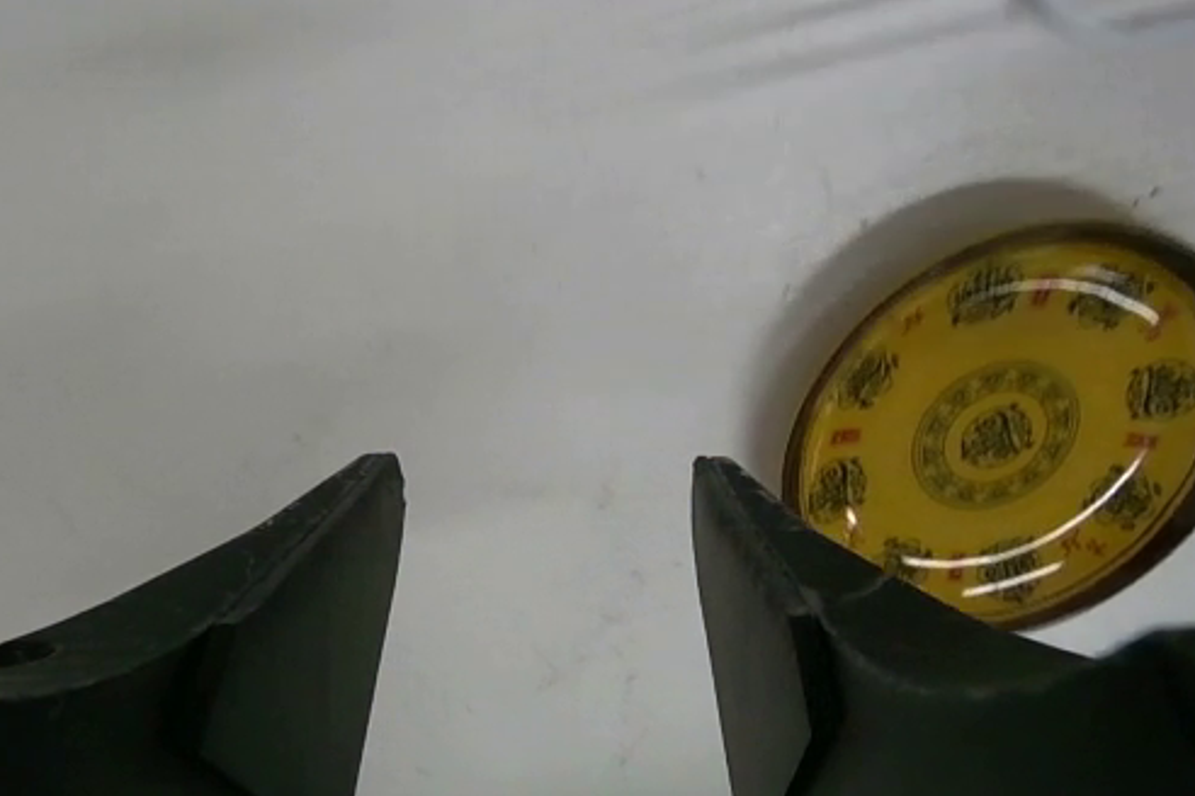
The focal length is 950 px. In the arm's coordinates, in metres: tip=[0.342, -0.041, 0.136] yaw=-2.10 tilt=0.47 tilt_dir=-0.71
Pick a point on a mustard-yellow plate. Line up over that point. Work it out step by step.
Mustard-yellow plate: at (1033, 421)
Where the gripper would land: (517, 243)
Offset right in the image ≈ 0.163 m
Offset up in the image ≈ -0.065 m
Image right, in the arm's axes = (cos(yaw), sin(yaw)) = (cos(-2.10), sin(-2.10)) = (-0.505, -0.863)
Image up, in the arm's axes = (-sin(yaw), cos(yaw)) = (0.863, -0.505)
Move = offset right · image right + offset up · image up = 0.163 · (-0.505, -0.863) + (-0.065) · (0.863, -0.505) = (-0.138, -0.108) m
New position = tip + move = (0.342, -0.041) + (-0.138, -0.108) = (0.204, -0.149) m
Distance to move = √((-0.138)² + (-0.108)²) = 0.175 m
Lined up before moving (within 0.02 m)? 0.175 ≥ 0.02, so no
